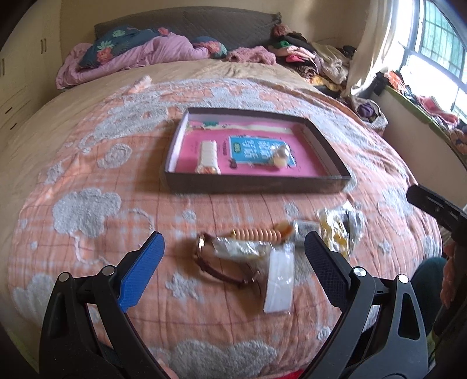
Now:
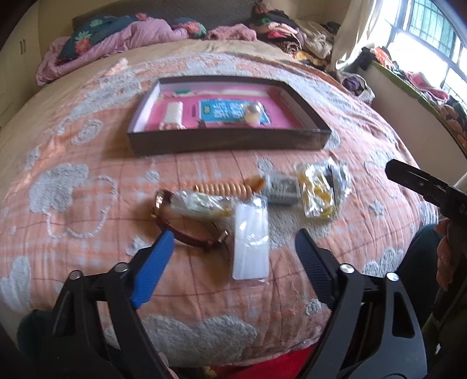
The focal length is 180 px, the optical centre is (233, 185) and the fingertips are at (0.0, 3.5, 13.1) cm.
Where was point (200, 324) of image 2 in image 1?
[231, 347]
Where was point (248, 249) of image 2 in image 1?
[278, 288]
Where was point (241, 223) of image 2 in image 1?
[273, 267]
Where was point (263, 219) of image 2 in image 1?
[291, 262]
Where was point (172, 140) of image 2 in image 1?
[209, 182]
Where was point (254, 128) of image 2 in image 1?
[284, 175]
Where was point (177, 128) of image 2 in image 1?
[215, 172]
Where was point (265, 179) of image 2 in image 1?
[293, 226]
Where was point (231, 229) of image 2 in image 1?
[262, 269]
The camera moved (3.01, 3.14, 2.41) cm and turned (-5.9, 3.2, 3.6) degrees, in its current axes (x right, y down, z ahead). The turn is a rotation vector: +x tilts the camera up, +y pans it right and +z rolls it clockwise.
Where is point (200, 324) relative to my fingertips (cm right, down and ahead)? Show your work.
Same point in image 1: (231, 347)
Lens distortion: too large to triangulate
Depth by eye ≈ 12.5 cm
Right of the camera ≈ -2.9 cm
Down from the camera ≈ 12.6 cm
Offset = (right, down, depth) − fingertips = (-2.9, 12.6, 12.5) − (0.0, 3.5, 13.1) = (-2.9, 9.1, -0.6) cm
Between the fingers? no
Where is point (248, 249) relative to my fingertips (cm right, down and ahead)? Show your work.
Same point in image 1: (278, 288)
Lens distortion: too large to triangulate
Depth by eye ≈ 15.3 cm
Right of the camera ≈ 1.4 cm
Down from the camera ≈ 5.7 cm
Offset = (right, down, depth) − fingertips = (1.4, 5.7, 15.3) − (0.0, 3.5, 13.1) = (1.4, 2.2, 2.2) cm
Between the fingers? no
